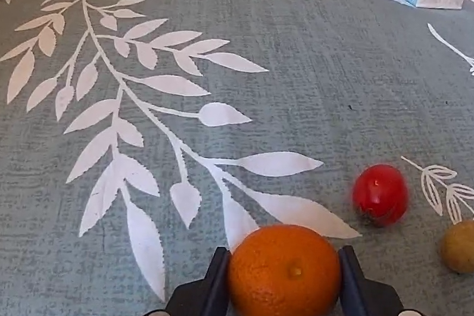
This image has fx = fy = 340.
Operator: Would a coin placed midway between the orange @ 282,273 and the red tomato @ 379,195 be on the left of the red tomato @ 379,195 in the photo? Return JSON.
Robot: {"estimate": "yes"}
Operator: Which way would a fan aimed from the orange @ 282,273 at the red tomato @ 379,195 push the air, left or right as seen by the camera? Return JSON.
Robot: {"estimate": "right"}
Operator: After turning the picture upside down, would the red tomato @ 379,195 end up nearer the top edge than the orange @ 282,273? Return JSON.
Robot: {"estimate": "no"}
